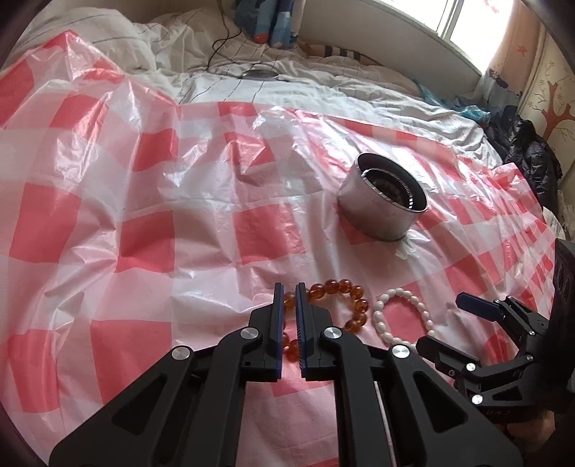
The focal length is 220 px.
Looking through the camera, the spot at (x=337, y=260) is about 0.189 m away.
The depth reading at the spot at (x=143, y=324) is 0.108 m.
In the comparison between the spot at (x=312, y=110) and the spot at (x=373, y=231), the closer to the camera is the spot at (x=373, y=231).
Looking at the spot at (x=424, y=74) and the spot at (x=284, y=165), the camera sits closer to the spot at (x=284, y=165).
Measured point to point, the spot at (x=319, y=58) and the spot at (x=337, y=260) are 0.894 m apart.
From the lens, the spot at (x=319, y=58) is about 0.685 m away.
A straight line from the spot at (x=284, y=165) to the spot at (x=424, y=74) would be 1.240 m long.
